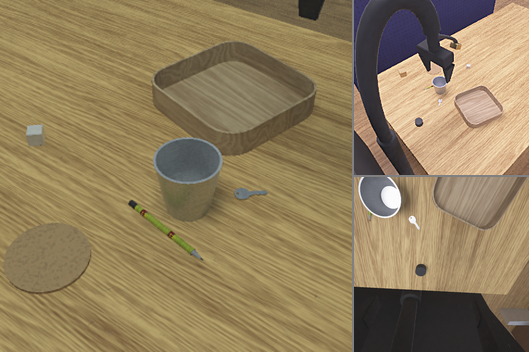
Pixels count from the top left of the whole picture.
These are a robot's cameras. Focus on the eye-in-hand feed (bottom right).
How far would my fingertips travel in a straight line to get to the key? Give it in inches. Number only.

10.8

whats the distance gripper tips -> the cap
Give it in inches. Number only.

10.7

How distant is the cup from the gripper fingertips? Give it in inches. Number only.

12.2

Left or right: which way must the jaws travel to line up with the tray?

right

